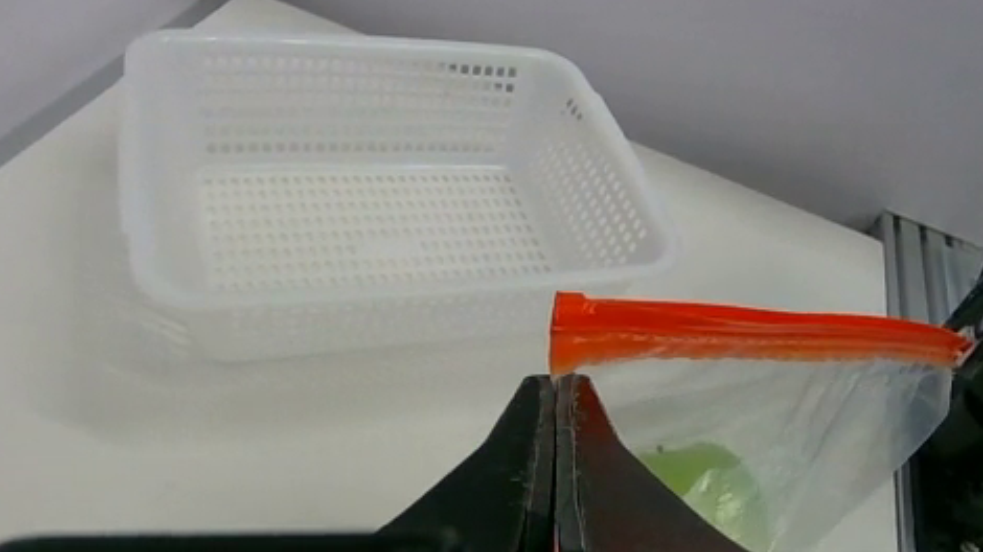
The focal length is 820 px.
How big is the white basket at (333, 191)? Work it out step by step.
Actual size ~ 34.8 cm
Edge pixels: (122, 195), (651, 195)
Size in pixels = 651 - 122 = 529 px
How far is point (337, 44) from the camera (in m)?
0.624
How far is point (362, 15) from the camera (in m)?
0.867
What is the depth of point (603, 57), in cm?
82.6
